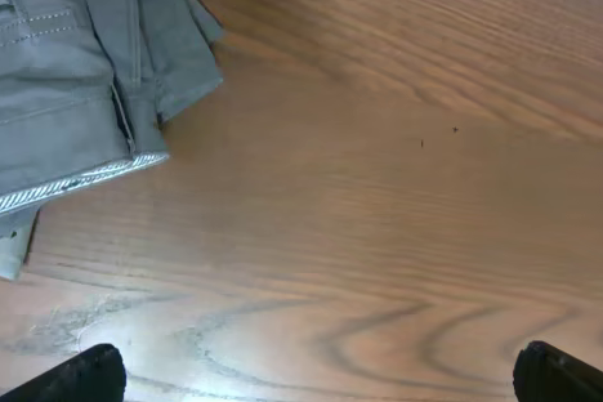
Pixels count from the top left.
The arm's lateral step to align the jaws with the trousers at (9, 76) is 17 cm to the left.
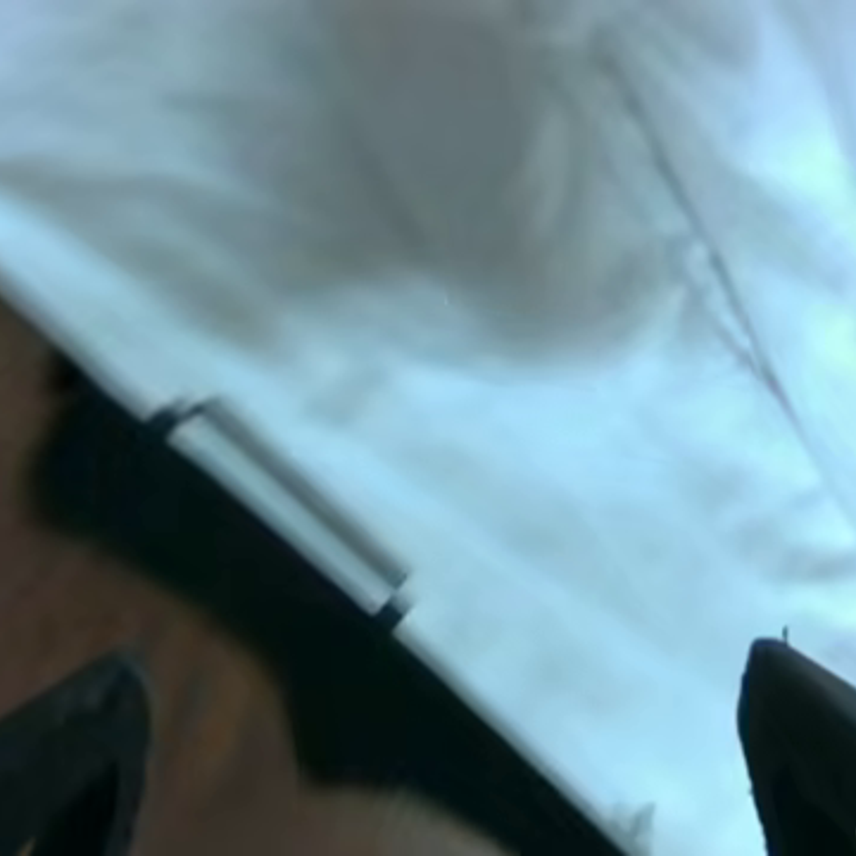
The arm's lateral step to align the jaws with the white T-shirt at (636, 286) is 5 cm to the right.
